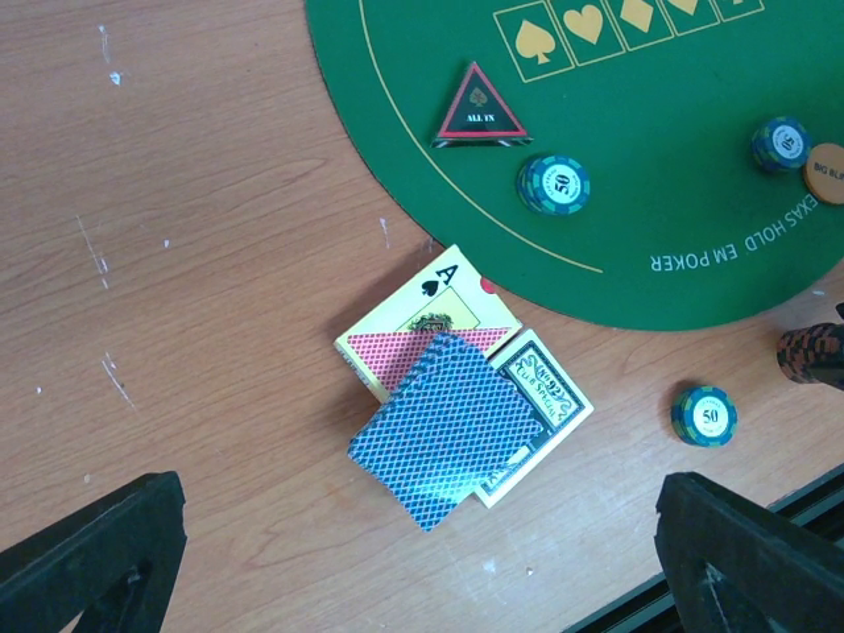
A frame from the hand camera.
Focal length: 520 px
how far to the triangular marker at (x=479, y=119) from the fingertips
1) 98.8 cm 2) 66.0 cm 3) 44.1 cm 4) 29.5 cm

4)

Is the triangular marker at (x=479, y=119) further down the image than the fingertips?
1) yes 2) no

2)

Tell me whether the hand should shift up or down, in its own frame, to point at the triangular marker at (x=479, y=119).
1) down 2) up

2)

